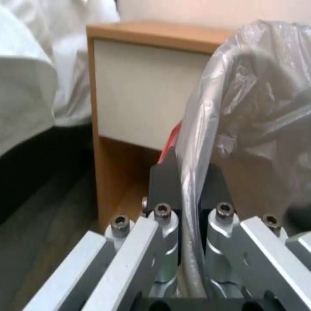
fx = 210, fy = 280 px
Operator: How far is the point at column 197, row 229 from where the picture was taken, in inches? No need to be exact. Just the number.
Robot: 4
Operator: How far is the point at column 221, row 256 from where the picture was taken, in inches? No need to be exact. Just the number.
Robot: 4
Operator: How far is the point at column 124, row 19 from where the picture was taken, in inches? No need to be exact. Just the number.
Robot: 27
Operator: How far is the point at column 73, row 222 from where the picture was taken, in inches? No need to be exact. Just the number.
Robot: 26
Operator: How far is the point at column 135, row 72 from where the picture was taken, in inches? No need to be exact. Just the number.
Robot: 15
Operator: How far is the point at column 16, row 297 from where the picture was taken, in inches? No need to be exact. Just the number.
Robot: 19
